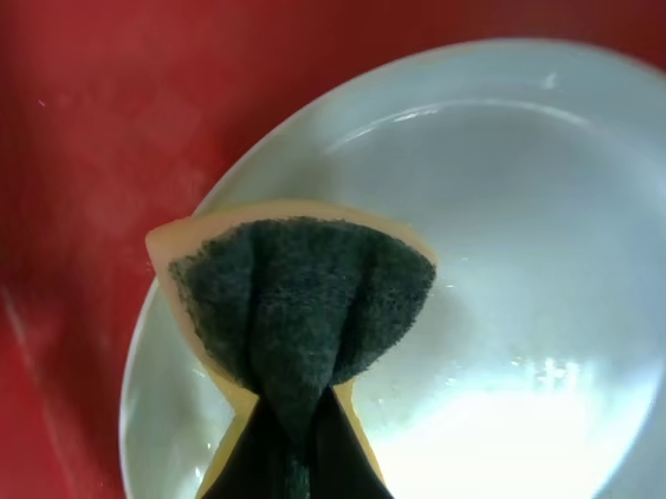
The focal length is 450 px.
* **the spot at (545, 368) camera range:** 13.4 cm
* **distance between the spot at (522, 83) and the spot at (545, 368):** 7.9 cm
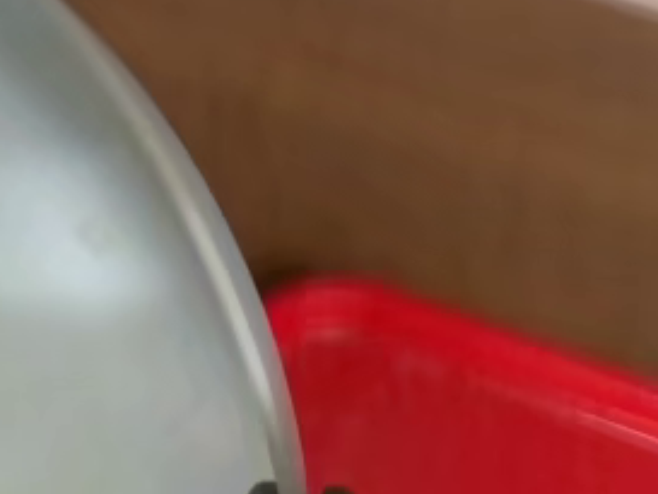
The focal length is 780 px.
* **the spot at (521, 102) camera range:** 39.4 cm
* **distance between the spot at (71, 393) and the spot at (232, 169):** 23.9 cm
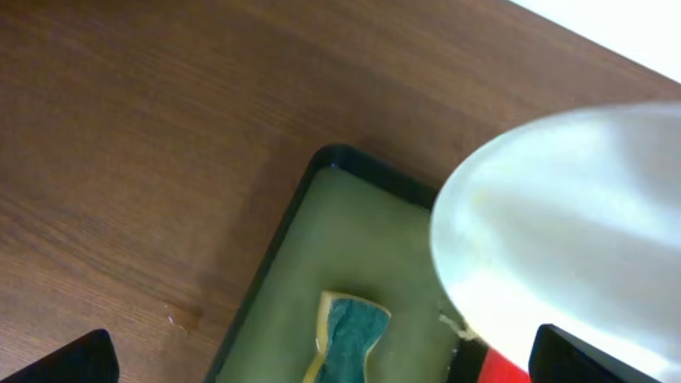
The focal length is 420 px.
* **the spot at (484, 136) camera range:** 41.8 cm
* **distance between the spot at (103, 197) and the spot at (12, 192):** 6.9 cm
